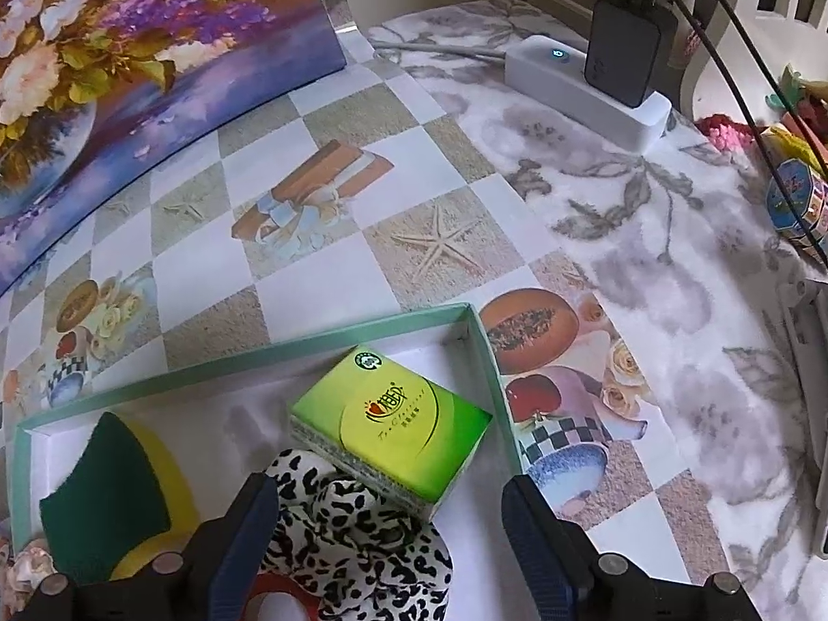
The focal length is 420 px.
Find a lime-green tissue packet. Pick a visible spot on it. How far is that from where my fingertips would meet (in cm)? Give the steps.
Where the fingertips would meet: pixel (388, 484), depth ≈ 12.9 cm
Lime-green tissue packet: pixel (391, 426), depth ≈ 14.5 cm
Ahead = object depth − fingertip depth = 14.5 − 12.9 = 1.6 cm
Right of the fingertips ≈ 0.1 cm
Down from the fingertips ≈ -1.6 cm
Total distance = √(ahead² + right² + down²) = √(1.6² + 0.1² + (-1.6)²) = 2.3 cm
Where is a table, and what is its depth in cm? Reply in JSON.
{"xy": [310, 243], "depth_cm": 22.2}
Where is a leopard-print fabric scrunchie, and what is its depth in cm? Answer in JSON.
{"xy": [372, 544], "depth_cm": 13.7}
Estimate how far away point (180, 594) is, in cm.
6.7
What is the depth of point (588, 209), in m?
0.198
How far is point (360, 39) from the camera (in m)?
0.297
